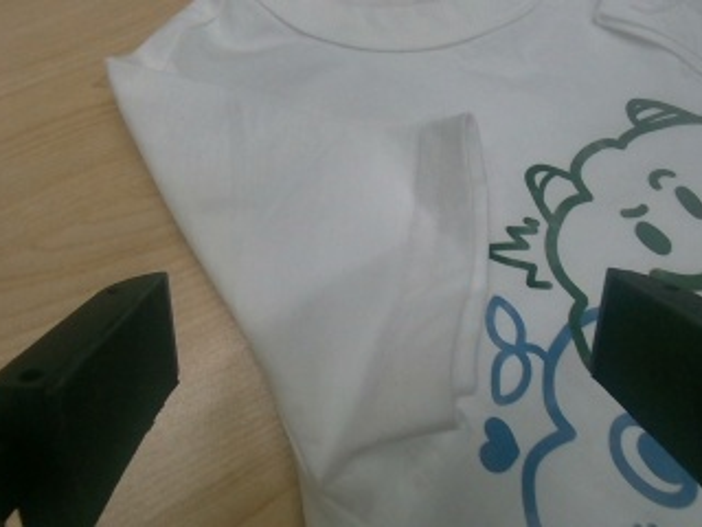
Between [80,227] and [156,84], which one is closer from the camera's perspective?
[80,227]

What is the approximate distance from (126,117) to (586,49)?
18.0 cm

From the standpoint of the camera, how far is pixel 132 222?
150 mm

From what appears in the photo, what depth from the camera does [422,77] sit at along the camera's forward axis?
0.596 feet

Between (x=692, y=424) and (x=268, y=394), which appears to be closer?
(x=692, y=424)

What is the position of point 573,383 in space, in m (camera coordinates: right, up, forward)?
(0.068, -0.037, 0.147)

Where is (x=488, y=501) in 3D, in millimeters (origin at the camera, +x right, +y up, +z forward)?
(38, -66, 133)

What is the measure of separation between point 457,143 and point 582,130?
50mm

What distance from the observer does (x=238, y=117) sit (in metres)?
0.167

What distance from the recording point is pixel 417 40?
0.188m

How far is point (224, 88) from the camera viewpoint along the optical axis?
0.171 metres

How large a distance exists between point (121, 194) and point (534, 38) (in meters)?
0.169

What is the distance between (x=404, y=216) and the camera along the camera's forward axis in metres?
0.161

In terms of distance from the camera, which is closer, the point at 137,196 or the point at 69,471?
the point at 69,471

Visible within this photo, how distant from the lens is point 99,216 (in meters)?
0.150

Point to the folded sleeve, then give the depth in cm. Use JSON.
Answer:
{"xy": [437, 273], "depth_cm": 15.5}

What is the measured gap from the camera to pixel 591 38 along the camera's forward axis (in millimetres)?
197

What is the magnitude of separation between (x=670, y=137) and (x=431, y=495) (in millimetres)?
158
